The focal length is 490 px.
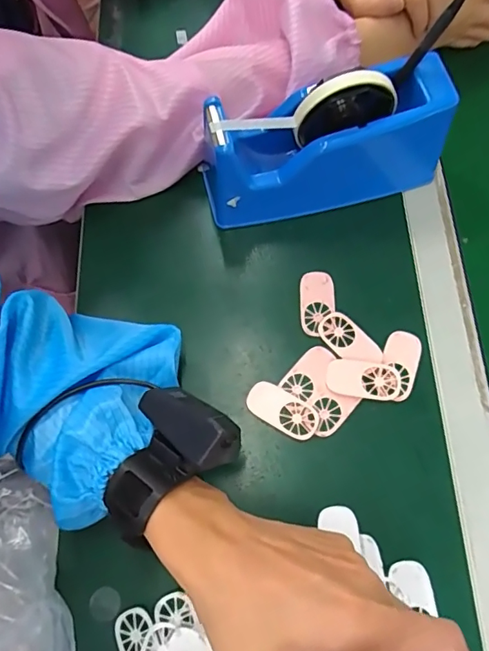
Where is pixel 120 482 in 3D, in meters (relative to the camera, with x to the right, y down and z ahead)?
(-0.073, 0.093, 0.287)

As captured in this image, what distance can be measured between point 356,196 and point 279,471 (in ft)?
0.82

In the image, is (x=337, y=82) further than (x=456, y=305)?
No

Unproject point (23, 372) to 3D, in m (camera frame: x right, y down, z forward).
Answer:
(-0.149, 0.032, 0.328)

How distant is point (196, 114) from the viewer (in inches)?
16.50

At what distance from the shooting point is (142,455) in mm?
301

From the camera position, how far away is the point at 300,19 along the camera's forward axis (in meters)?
0.40

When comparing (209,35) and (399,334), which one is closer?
(399,334)

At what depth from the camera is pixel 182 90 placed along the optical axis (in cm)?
39.5

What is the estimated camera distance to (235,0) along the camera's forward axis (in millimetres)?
441

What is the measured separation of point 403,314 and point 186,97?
0.25 metres

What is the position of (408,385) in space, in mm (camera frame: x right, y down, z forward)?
(130, 48, 387)

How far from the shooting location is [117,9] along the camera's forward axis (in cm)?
53.7

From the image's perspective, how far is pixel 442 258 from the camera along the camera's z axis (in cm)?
42.6

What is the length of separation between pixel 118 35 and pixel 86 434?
449 mm

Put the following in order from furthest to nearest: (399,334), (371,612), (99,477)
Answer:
(399,334)
(99,477)
(371,612)

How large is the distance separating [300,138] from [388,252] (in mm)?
127

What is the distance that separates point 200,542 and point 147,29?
515 mm

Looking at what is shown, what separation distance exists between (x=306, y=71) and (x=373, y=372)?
25.3cm

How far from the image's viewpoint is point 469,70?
51.3 centimetres

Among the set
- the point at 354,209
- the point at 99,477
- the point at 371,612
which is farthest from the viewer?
the point at 354,209

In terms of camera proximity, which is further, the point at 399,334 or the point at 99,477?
the point at 399,334

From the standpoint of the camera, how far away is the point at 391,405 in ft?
1.25
